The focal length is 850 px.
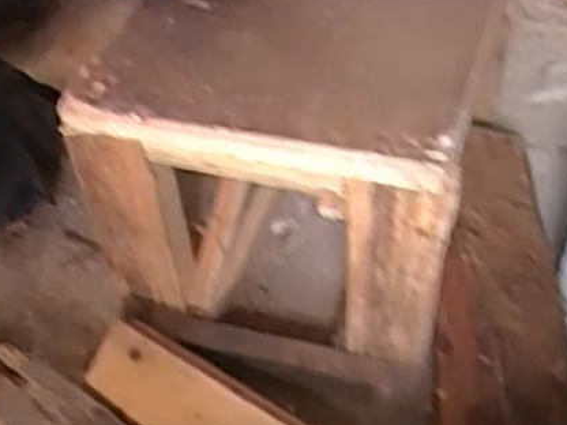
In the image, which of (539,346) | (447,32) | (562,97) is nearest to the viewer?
(447,32)

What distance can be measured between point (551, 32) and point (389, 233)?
0.515 meters

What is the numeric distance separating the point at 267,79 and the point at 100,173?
0.390 ft

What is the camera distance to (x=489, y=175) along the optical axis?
69.1 centimetres

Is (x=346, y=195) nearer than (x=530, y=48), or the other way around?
(x=346, y=195)

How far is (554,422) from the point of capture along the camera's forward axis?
547 mm

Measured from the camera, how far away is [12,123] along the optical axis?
70.9cm

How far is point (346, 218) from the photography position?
0.481 metres

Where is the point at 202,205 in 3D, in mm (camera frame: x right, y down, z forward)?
(-70, -6, 732)

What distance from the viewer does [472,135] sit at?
70.9cm

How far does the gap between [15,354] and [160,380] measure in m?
0.113

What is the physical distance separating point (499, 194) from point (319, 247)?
0.153 meters

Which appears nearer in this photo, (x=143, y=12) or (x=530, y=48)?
(x=143, y=12)

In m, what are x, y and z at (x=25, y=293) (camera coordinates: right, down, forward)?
(-0.208, 0.066, 0.680)

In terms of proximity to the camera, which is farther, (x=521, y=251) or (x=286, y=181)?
(x=521, y=251)

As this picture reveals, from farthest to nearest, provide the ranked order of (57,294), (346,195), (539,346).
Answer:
(57,294)
(539,346)
(346,195)

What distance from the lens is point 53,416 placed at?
1.800ft

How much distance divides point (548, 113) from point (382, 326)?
0.341 meters

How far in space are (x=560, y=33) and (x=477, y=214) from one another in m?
0.333

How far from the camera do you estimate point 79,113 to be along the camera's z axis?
48.9cm

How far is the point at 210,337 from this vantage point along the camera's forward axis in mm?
595

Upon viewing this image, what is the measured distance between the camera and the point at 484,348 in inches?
22.13

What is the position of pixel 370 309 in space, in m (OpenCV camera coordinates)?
(0.055, 0.062, 0.536)
